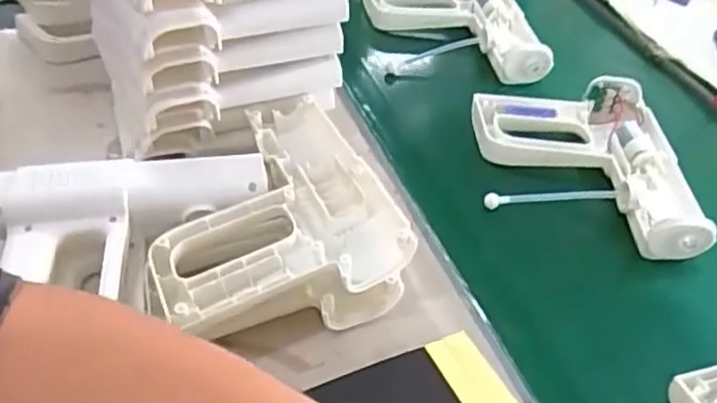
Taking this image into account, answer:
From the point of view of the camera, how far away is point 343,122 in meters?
0.67

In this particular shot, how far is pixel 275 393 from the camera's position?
0.30 metres

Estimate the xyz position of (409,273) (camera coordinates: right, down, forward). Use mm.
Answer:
(40, 56, 542)

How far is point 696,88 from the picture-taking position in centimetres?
80.6

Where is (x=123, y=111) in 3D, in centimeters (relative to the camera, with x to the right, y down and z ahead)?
(-20.4, -7.8, 60.3)

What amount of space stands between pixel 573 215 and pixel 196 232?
34.0cm

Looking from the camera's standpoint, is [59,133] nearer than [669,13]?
Yes

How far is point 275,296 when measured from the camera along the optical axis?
48.6cm

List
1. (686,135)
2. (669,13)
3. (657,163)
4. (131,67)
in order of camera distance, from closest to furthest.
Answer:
(131,67)
(657,163)
(686,135)
(669,13)

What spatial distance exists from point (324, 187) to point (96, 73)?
317 millimetres

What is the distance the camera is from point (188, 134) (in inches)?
23.87

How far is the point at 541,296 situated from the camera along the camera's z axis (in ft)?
2.03

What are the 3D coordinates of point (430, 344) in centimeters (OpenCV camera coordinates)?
(5.3, 10.4, 50.5)

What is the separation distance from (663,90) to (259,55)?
1.707ft

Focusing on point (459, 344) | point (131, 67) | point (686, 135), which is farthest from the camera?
point (686, 135)

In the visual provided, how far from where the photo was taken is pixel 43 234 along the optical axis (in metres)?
0.51

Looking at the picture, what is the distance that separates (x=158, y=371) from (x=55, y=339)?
4.6 centimetres

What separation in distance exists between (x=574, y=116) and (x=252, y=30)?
13.45 inches

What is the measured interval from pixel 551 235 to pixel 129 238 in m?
0.37

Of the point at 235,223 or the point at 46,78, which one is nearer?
the point at 235,223

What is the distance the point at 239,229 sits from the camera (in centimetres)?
54.2

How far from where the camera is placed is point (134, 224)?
538mm

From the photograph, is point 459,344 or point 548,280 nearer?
point 459,344
